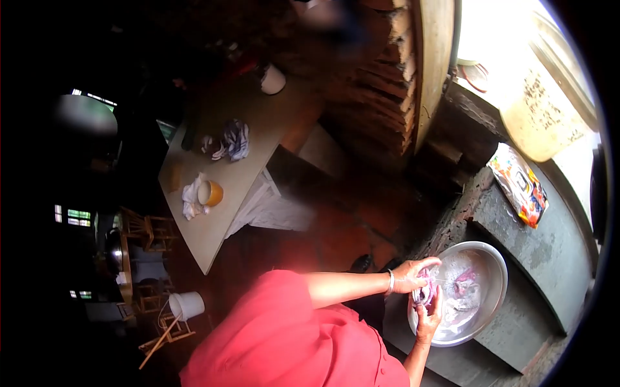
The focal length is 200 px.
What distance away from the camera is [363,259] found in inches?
43.13

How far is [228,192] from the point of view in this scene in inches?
25.58

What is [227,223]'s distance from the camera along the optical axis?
2.048 ft

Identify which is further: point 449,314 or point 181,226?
point 181,226

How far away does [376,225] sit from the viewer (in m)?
1.068

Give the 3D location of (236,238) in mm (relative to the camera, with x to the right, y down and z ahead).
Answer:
(-528, 366, 1510)

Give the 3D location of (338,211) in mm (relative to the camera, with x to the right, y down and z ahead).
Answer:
(212, 103, 1141)

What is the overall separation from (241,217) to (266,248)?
0.742 metres

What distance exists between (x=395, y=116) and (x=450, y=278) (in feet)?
1.664

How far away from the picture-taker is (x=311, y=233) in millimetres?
1236

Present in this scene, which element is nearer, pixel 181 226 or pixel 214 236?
pixel 214 236

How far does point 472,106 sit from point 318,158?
664 millimetres

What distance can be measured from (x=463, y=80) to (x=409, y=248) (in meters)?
0.926

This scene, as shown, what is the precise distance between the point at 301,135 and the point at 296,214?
52.8cm

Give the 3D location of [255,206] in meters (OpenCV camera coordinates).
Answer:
(-0.181, 0.052, 0.749)

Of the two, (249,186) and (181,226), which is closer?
(249,186)

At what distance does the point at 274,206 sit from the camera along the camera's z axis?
0.874 meters

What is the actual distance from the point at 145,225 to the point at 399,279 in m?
2.136

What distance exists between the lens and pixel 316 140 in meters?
0.782

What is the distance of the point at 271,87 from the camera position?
56.2 centimetres

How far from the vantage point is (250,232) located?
1.466 meters
